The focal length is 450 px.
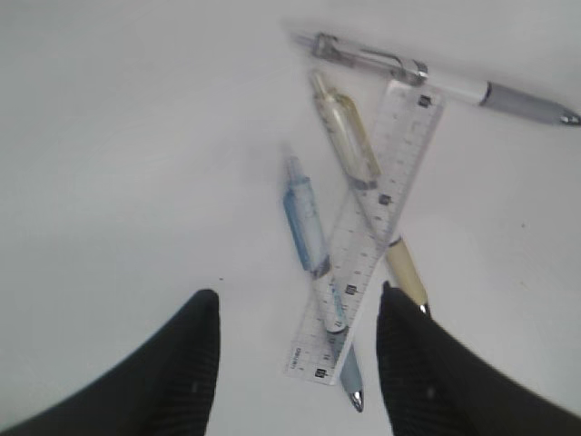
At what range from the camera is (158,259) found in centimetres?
22.9

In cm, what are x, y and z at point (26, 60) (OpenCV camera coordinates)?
(-11.9, -6.5, 20.4)

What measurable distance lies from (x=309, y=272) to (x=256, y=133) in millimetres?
77

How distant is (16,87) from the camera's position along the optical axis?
207 mm

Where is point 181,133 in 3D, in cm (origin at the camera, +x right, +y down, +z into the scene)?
(-5.3, -3.3, 21.5)

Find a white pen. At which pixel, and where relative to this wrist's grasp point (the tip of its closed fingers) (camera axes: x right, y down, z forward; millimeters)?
(437, 78), offset (66, -90, 89)

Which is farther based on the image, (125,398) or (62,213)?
(62,213)

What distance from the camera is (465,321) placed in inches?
9.71

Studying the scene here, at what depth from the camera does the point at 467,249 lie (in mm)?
236

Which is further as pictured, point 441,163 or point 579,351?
point 579,351

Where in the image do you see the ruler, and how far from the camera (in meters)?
(372, 236), 0.231 meters

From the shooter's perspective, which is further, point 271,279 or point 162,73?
point 271,279

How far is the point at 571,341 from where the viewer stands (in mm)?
254

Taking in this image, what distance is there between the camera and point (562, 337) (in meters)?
0.252

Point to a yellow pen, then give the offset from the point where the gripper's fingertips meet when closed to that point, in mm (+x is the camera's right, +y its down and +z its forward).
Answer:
(348, 136), offset (25, -63, 90)

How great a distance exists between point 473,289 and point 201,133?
16.5cm

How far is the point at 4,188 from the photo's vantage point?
0.712 feet

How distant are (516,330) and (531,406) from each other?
0.205 meters

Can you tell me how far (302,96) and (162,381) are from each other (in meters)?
0.161

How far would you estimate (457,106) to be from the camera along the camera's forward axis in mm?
218

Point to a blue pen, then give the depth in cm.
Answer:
[306,223], 22.6 cm
